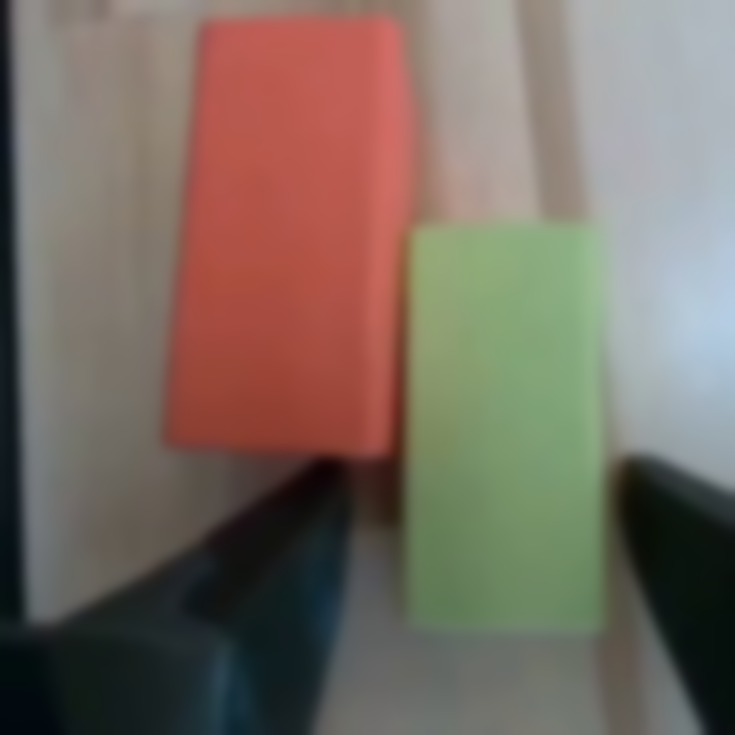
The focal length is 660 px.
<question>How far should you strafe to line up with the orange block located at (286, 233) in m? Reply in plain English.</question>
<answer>Centering the tool tip on the orange block located at (286, 233) calls for a sideways translation of 0.028 m left.</answer>
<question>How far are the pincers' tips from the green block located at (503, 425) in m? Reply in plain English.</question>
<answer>Measured at the fingertips, my distance to the green block located at (503, 425) is 0.020 m.</answer>
